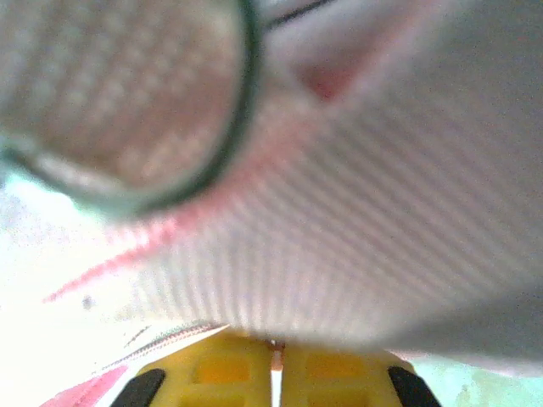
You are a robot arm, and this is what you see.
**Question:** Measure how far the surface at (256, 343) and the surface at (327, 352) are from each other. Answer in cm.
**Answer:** 1.5 cm.

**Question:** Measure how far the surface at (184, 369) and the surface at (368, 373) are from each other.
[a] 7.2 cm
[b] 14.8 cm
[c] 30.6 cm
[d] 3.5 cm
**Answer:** d

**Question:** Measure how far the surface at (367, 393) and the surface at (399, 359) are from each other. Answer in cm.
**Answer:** 1.3 cm.

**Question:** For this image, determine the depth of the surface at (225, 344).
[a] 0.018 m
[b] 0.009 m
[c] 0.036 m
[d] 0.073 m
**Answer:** d

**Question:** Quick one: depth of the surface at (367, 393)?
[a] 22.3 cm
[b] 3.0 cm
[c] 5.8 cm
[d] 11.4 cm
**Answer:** c

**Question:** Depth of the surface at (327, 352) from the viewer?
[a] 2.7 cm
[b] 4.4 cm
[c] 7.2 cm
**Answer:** c

